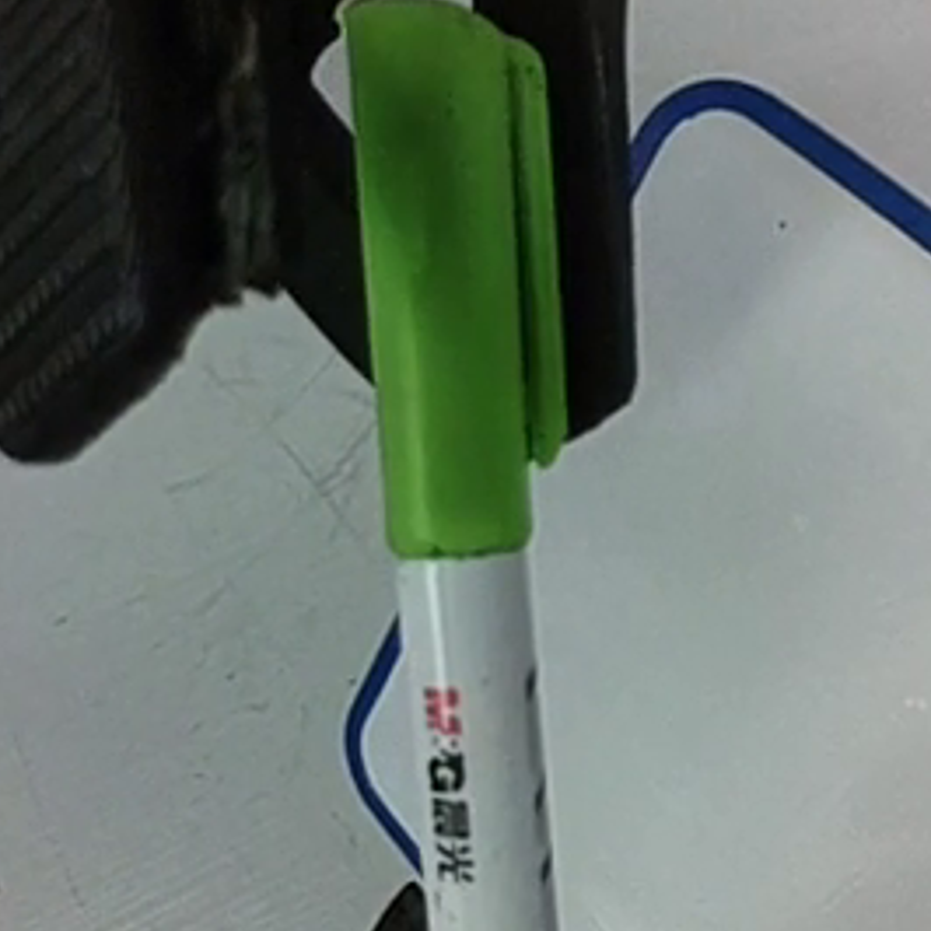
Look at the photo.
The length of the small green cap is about 4.0 cm.
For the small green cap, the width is 1.4 cm.
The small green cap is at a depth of 8.3 cm.
